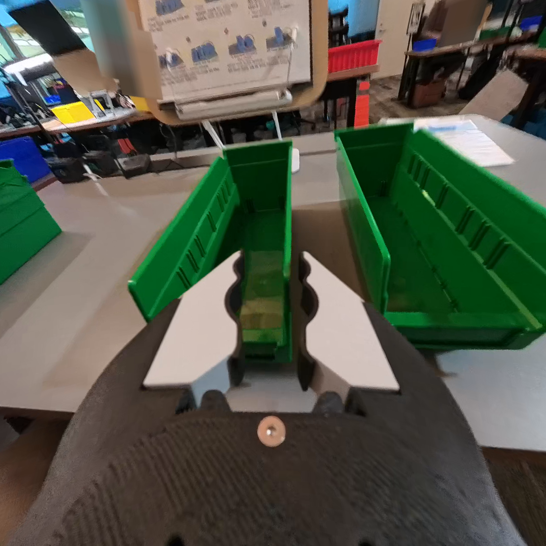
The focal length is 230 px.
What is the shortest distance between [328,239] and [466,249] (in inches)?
5.98

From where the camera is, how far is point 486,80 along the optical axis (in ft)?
10.384

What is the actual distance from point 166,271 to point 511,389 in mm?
269

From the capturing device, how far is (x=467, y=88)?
131.82 inches

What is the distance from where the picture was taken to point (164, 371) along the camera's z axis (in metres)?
0.066

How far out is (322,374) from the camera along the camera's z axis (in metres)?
0.069

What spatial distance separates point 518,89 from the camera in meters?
1.733

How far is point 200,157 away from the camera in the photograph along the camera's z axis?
68.2 cm

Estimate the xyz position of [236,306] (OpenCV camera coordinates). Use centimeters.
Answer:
(-1.7, 1.5, 10.7)

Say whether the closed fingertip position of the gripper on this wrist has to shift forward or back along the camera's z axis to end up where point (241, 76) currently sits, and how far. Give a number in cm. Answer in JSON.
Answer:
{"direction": "forward", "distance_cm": 24.3}

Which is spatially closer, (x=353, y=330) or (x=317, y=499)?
(x=317, y=499)

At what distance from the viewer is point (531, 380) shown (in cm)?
16.7

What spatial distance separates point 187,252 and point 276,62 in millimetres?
386

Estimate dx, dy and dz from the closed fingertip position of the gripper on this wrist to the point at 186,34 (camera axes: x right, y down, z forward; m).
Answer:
(-0.147, -0.391, 0.237)

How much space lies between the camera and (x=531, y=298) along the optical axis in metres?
0.148

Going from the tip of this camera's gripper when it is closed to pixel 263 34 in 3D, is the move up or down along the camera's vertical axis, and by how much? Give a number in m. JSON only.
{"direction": "up", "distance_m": 0.374}

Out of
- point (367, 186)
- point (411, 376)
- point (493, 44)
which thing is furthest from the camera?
point (493, 44)

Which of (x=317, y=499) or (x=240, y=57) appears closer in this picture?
(x=317, y=499)

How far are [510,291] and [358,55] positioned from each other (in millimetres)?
1865

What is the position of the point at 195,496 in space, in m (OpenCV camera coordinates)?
(-0.014, 0.040, 0.041)

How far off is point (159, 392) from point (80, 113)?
8.605ft

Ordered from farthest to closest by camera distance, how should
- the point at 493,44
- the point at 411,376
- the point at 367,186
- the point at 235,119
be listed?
1. the point at 493,44
2. the point at 235,119
3. the point at 367,186
4. the point at 411,376

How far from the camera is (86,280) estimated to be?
0.325 m

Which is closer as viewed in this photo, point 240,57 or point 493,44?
point 240,57

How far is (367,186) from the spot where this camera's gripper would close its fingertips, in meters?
0.295

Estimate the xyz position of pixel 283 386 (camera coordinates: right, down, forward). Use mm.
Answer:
(9, 93, 188)

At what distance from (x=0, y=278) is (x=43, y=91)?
629.8 cm
